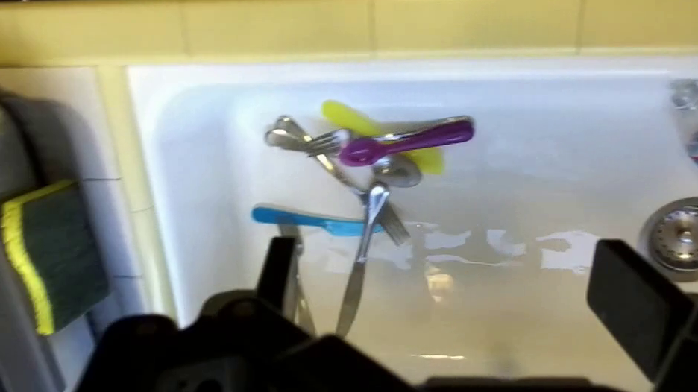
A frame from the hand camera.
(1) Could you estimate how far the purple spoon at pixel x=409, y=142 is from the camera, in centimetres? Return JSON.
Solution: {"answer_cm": 62.9}
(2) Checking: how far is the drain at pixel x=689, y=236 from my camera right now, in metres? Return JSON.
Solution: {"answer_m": 0.636}
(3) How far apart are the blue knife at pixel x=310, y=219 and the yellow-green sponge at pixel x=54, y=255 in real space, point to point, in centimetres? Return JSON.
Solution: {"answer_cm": 31.3}
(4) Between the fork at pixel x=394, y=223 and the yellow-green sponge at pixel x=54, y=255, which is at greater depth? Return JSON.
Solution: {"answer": "fork"}
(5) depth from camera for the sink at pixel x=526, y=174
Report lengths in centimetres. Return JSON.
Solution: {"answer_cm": 63.7}
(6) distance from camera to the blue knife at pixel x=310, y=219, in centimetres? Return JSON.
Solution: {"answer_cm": 70.2}
